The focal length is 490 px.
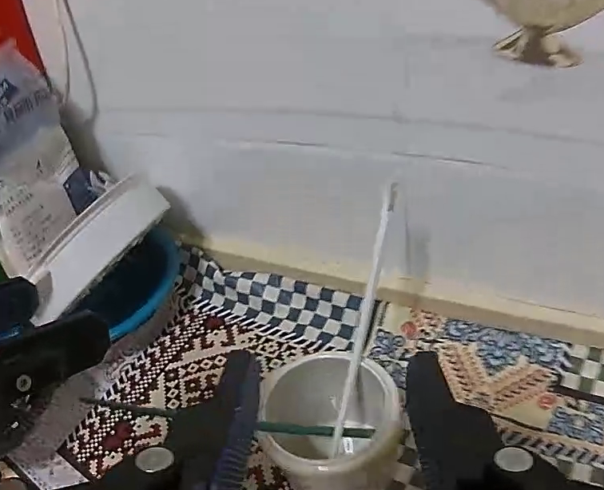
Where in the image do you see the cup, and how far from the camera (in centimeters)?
(334, 437), 32.6 centimeters

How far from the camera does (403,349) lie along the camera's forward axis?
1.429 feet

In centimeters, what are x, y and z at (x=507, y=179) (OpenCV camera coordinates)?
(14.9, -4.8, 33.5)

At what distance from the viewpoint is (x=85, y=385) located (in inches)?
17.86

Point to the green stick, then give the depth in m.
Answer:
(294, 428), 0.315 m

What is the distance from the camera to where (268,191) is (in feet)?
1.531

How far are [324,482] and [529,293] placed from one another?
9.27 inches

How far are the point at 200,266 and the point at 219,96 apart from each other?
20.1 centimetres

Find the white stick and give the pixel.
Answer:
(366, 318)

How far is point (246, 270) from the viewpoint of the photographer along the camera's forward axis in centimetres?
52.3

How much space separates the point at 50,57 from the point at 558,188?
0.536 metres

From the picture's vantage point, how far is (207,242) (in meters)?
0.552

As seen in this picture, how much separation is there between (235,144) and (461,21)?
0.781 feet

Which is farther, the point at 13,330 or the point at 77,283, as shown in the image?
the point at 77,283

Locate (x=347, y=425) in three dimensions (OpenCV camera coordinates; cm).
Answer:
(3.1, 12.7, 33.0)

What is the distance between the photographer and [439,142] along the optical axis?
0.346 meters

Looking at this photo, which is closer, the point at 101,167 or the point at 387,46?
the point at 387,46

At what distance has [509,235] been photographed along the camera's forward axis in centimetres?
36.4

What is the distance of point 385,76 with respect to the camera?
33.2 cm

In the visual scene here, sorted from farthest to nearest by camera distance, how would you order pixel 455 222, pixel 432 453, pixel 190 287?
1. pixel 190 287
2. pixel 455 222
3. pixel 432 453
